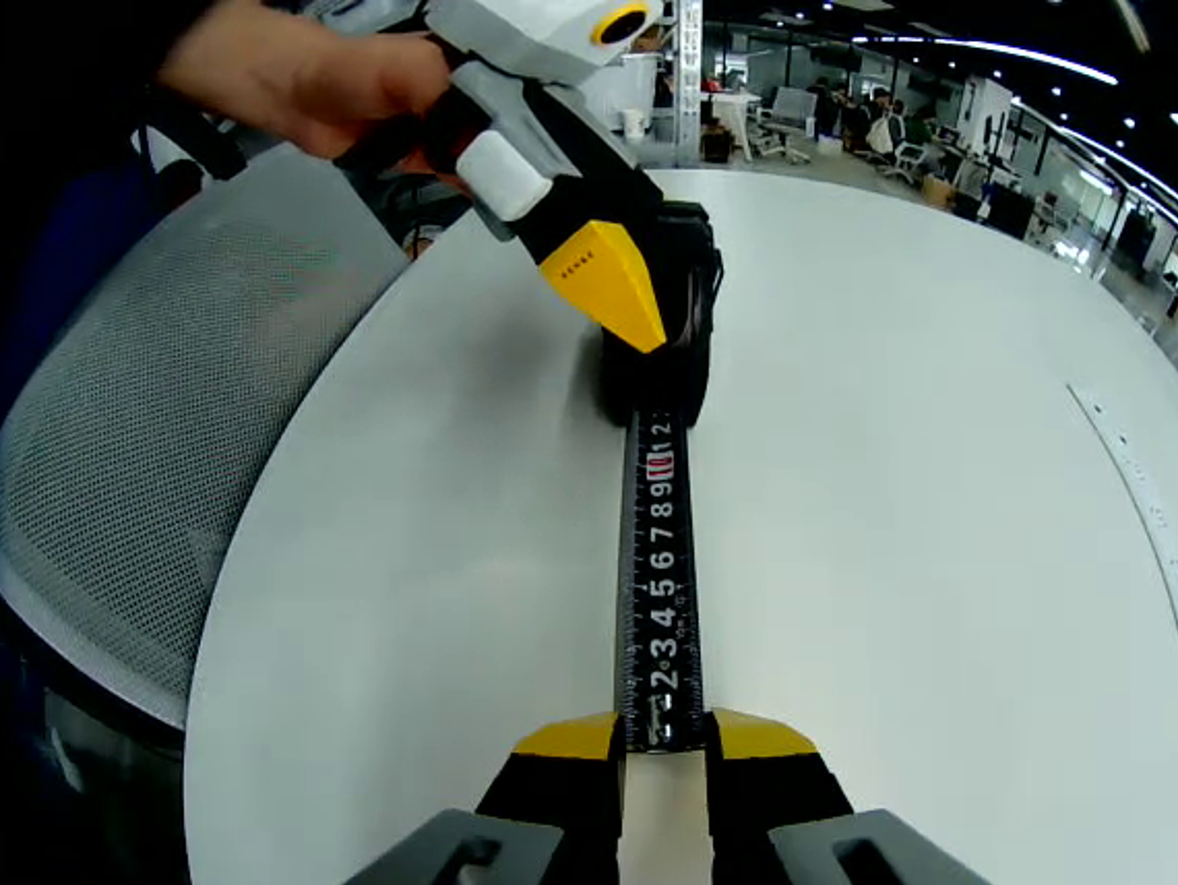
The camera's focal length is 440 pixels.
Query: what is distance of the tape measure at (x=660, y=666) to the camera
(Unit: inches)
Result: ~4.7 in
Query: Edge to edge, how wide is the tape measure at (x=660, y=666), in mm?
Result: ~23 mm
